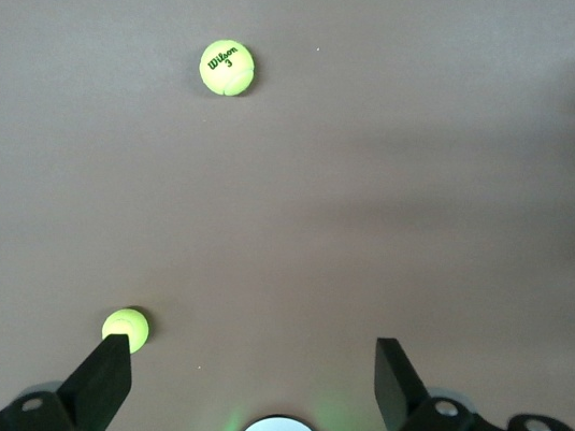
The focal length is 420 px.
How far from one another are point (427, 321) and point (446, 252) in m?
0.121

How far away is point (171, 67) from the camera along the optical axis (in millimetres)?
558

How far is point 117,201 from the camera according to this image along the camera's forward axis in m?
0.610

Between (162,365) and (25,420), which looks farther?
(162,365)

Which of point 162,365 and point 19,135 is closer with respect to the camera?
point 19,135

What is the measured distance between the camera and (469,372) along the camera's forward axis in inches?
27.77

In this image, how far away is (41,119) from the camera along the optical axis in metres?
0.574

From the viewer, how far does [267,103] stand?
0.574 metres

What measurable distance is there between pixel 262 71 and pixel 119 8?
0.205 metres

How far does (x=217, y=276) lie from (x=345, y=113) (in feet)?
1.021

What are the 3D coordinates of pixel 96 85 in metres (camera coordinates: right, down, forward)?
(-0.264, -0.180, 0.562)

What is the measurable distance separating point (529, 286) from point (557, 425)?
0.644 meters

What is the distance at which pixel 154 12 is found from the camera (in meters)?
0.537

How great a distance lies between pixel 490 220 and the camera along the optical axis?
0.630 metres

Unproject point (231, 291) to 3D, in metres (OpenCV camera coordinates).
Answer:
(-0.088, 0.119, 0.655)

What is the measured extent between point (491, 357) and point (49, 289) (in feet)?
2.375

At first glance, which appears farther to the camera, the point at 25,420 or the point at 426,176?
the point at 426,176

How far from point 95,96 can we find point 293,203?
318mm

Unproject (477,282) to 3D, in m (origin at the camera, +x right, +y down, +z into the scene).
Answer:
(0.298, 0.104, 0.658)

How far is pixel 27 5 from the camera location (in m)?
0.532

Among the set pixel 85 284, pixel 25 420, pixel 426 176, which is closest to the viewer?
pixel 25 420

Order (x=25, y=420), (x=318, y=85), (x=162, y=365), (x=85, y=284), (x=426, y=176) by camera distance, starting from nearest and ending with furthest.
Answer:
1. (x=25, y=420)
2. (x=318, y=85)
3. (x=426, y=176)
4. (x=85, y=284)
5. (x=162, y=365)

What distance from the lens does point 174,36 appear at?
0.546 m
